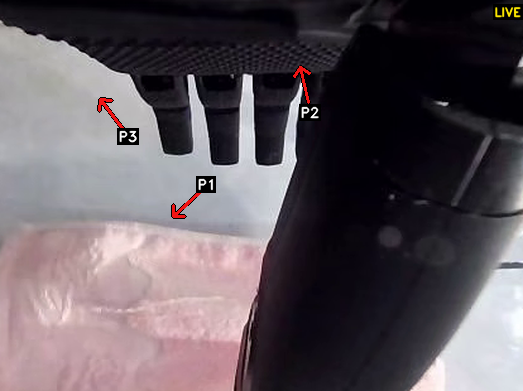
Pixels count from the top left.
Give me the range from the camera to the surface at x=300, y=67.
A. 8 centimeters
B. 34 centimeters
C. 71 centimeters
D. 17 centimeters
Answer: A
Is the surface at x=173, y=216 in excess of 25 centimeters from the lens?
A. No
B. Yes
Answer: B
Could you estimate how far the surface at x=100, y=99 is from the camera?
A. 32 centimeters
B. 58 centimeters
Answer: A
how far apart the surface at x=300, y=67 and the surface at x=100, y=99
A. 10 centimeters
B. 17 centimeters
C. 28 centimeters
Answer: C
